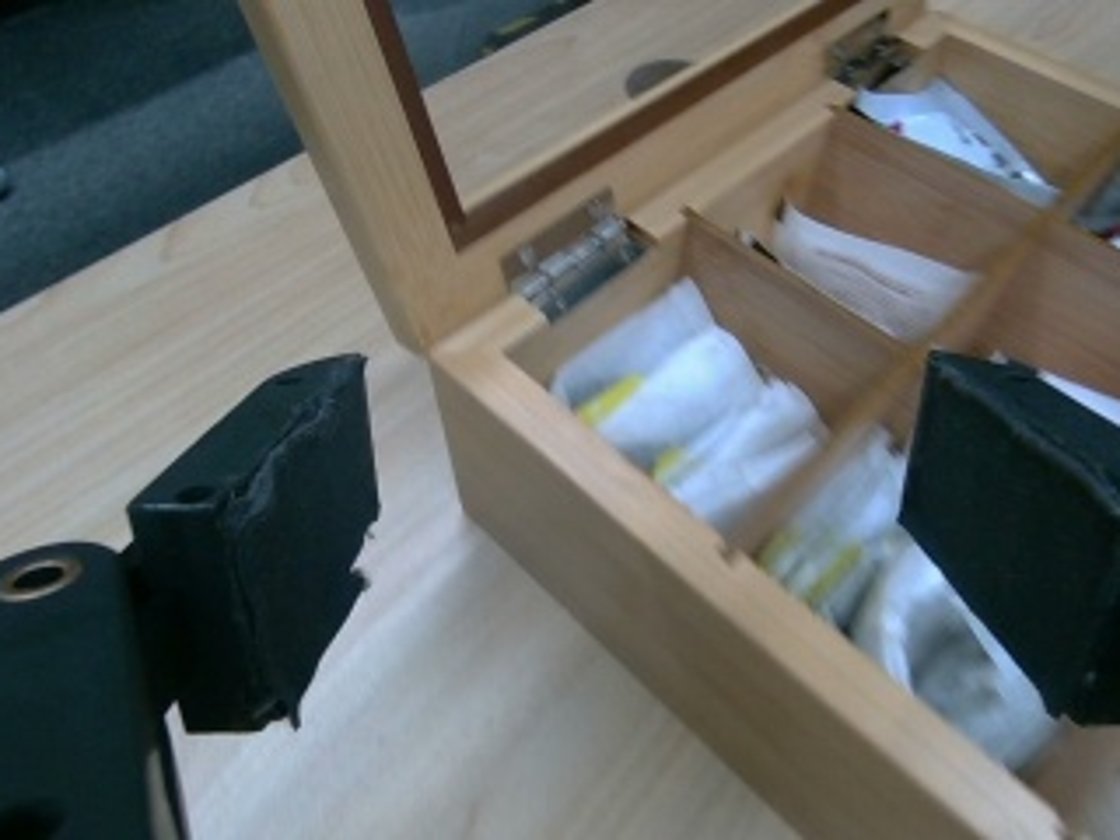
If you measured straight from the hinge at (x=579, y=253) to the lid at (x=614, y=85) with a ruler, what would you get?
21.3 cm.

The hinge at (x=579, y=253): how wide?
1.8 cm.

